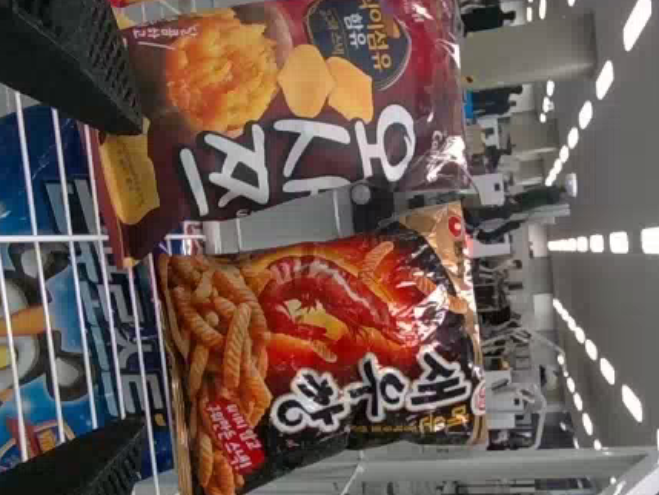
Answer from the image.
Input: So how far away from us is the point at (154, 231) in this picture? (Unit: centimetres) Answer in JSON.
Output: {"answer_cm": 35.9}
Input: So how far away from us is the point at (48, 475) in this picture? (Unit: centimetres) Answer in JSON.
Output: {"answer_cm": 11.8}
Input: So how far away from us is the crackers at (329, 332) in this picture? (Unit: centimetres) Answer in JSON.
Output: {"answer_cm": 38.1}
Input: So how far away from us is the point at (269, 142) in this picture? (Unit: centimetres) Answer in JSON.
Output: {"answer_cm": 35.8}
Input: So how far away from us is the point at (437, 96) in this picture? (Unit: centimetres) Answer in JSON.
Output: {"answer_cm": 40.9}
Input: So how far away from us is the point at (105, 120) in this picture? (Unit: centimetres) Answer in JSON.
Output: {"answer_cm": 16.1}
